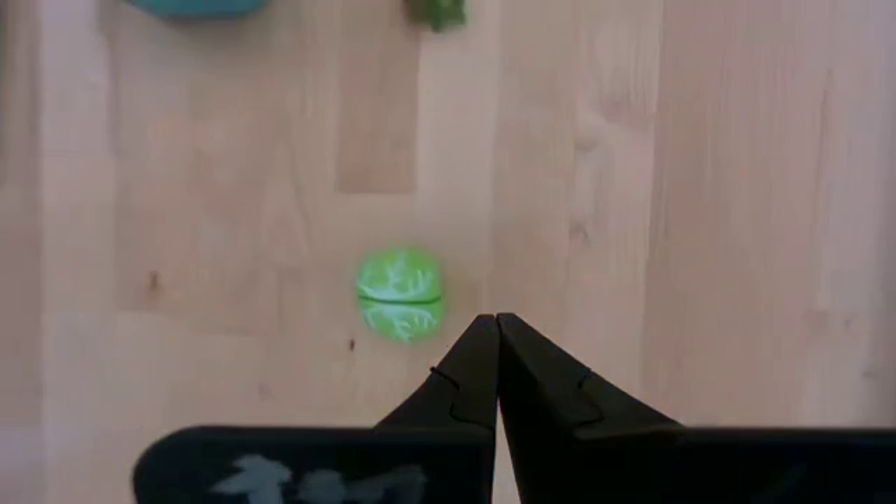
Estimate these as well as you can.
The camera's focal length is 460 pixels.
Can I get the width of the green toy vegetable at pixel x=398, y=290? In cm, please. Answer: 4.5 cm
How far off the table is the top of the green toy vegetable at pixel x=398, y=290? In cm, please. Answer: 3.9 cm
